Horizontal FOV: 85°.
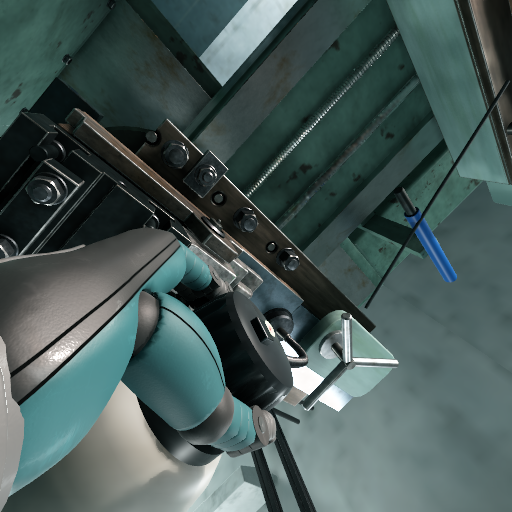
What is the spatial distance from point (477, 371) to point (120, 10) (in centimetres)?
234.2

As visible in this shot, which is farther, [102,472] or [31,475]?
[102,472]

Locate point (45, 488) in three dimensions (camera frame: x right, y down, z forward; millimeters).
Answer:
(-92, 101, 122)

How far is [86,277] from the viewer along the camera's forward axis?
68mm

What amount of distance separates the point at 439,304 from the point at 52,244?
2.344 m

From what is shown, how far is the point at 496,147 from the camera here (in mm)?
755

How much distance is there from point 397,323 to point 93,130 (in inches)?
91.49

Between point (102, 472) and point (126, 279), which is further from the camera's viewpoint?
point (102, 472)

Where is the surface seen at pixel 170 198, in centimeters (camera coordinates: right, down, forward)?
(-12.3, -8.3, 40.1)

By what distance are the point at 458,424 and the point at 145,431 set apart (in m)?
2.074

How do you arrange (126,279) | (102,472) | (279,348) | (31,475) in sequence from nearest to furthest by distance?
(31,475) < (126,279) < (102,472) < (279,348)

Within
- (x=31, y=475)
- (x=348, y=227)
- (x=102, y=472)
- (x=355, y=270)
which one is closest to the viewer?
(x=31, y=475)

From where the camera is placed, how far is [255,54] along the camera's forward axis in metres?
0.748

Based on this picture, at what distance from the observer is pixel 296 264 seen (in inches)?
23.77

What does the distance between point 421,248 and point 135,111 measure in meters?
0.925

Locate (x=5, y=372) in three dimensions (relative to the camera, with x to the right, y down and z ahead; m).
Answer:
(-0.042, 0.019, 0.046)

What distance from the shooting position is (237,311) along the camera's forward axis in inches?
6.00

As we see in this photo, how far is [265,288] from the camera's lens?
60.6 cm

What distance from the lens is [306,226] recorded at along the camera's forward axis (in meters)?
0.879

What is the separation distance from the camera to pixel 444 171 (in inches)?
53.91

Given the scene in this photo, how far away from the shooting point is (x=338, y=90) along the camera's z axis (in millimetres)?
716

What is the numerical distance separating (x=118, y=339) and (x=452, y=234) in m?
2.752

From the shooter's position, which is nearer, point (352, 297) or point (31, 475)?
point (31, 475)
